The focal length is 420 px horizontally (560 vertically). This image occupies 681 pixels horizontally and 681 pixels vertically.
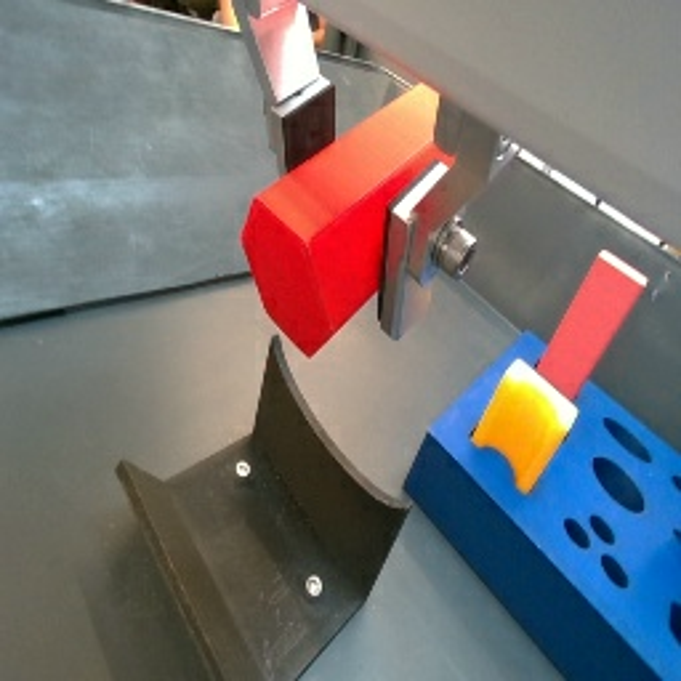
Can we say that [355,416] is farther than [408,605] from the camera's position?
Yes

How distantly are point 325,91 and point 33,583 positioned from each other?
231 millimetres

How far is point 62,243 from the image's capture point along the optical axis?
1.094 ft

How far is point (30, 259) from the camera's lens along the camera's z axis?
31.9 centimetres

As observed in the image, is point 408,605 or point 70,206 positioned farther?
point 70,206

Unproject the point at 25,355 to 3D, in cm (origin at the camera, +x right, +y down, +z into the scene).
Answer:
(-22.3, 0.8, 29.8)

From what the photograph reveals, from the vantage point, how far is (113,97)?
14.71 inches

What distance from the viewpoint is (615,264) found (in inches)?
13.86

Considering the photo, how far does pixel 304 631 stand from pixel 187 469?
10.8cm

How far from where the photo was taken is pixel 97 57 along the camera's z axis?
14.53 inches

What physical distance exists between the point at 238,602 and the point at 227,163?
0.336 meters

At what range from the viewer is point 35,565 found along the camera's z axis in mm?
217

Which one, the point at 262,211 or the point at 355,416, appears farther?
the point at 355,416

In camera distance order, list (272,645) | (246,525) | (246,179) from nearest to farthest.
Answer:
(272,645), (246,525), (246,179)

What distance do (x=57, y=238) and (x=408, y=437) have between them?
0.319m

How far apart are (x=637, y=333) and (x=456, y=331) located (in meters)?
0.214

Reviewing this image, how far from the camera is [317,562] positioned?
0.260 metres

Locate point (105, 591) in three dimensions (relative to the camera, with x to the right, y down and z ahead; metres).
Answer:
(-0.122, 0.101, 0.220)

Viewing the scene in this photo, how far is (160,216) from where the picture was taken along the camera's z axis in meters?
0.389

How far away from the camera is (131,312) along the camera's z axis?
0.360m

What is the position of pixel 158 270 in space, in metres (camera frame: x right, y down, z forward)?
(-0.161, -0.049, 0.382)

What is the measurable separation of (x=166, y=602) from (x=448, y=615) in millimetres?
176

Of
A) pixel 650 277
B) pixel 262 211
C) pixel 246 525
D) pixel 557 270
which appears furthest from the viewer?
pixel 557 270
